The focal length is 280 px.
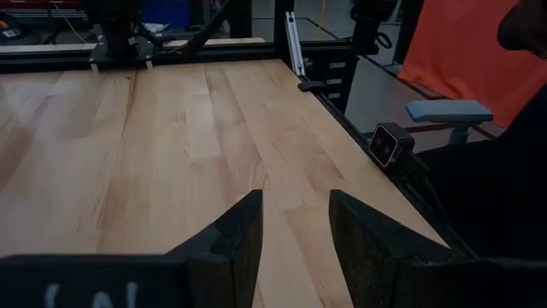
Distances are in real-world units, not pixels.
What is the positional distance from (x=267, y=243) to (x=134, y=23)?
1.851ft

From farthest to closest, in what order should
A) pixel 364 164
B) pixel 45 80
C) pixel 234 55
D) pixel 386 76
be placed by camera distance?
pixel 386 76
pixel 234 55
pixel 45 80
pixel 364 164

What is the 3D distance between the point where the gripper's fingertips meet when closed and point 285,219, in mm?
194

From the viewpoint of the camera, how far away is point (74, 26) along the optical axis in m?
2.962

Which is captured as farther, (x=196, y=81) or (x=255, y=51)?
(x=255, y=51)

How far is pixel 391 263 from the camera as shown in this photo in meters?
0.062

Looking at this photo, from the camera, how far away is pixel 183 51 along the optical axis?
632 millimetres

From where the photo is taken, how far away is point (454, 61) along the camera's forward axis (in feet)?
8.125

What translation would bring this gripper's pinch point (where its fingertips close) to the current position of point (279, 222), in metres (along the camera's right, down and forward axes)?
(-0.005, 0.051, 0.185)

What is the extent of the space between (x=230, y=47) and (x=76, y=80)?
34.0 centimetres

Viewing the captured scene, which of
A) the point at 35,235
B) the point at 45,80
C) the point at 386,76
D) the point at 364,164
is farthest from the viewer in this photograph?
the point at 386,76

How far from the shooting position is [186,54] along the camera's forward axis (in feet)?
2.087

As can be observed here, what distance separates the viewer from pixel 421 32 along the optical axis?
8.942 feet

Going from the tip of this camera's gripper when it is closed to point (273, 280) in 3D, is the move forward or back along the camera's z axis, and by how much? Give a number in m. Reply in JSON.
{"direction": "forward", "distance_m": 0.135}

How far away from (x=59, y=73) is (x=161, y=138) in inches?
13.92

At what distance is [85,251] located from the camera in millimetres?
255

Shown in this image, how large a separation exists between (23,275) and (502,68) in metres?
2.824

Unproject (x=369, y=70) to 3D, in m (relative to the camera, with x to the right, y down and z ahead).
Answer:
(1.094, -0.998, 3.199)

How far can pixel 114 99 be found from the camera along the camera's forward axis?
19.15 inches

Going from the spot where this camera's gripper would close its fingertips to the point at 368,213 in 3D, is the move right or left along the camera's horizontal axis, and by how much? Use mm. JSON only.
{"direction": "right", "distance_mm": 18}

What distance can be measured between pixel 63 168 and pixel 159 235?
0.174m

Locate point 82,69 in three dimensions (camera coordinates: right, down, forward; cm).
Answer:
(-41.1, -18.5, 58.4)

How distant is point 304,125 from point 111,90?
369 millimetres

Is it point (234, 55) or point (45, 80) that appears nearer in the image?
point (45, 80)

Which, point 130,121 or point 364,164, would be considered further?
point 130,121

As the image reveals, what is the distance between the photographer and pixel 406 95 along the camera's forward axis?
271.2cm

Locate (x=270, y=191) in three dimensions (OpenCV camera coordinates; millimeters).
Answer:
(-6, 41, 331)
